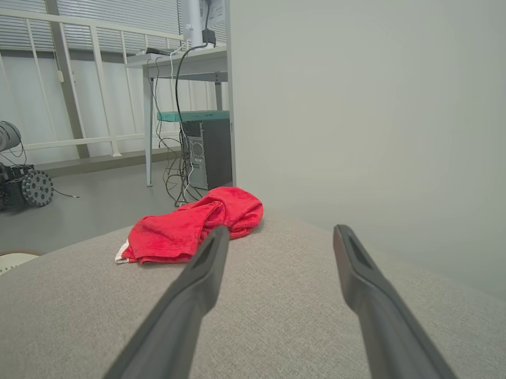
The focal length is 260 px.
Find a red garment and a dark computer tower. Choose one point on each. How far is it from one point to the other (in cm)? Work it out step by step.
Red garment: pixel (166, 237), depth ≈ 36.3 cm
Dark computer tower: pixel (208, 132), depth ≈ 174.1 cm
Offset across the image ≈ 64.0 cm
Depth offset = 174.1 − 36.3 = 137.8 cm
Straight-line distance = √(offset across the image² + depth offset²) = √(64.0² + 137.8²) = 151.9 cm
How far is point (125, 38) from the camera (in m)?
2.047
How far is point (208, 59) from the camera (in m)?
1.084
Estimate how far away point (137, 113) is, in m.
2.360
